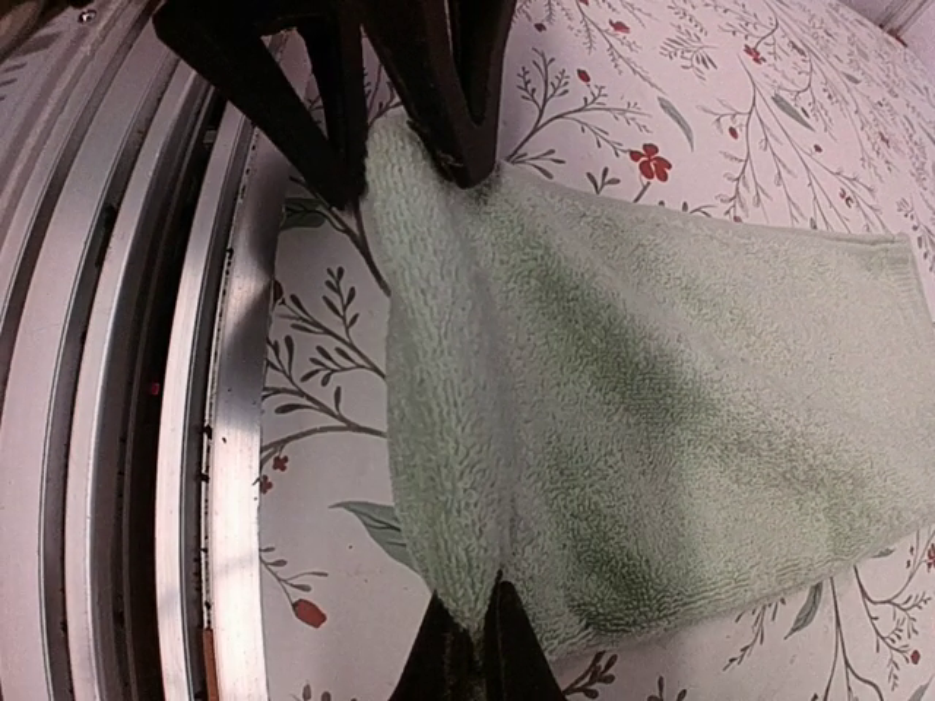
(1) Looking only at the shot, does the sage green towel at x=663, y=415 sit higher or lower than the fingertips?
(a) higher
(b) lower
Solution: (a) higher
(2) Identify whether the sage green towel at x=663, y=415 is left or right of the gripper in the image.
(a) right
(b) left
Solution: (a) right
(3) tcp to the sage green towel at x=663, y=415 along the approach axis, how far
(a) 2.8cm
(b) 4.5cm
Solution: (b) 4.5cm
